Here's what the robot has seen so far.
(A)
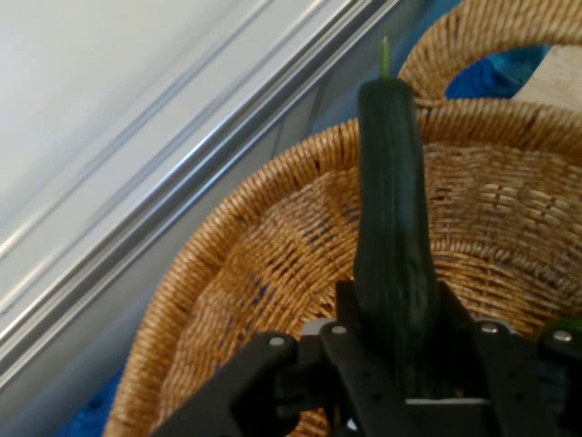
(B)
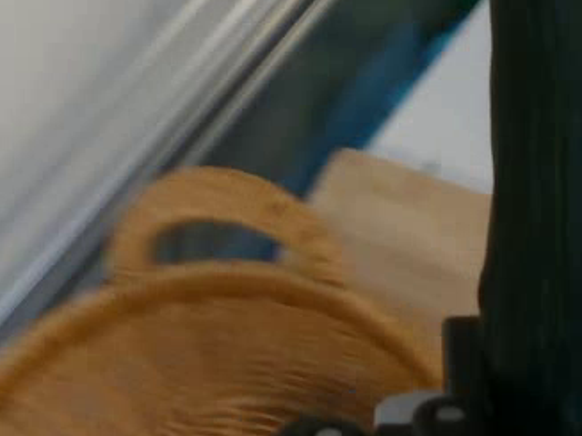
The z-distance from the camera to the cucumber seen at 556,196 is 15.8 centimeters.
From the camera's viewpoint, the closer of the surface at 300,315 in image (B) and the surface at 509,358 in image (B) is the surface at 509,358 in image (B).
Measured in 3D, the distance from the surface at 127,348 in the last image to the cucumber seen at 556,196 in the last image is 37.3 centimeters.
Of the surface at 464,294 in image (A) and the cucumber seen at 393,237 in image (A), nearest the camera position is the cucumber seen at 393,237 in image (A).
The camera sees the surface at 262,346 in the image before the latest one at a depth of 13.3 centimeters.
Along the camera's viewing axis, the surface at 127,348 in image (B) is 50.6 centimeters out.
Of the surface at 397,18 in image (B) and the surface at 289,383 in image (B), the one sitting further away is the surface at 397,18 in image (B).
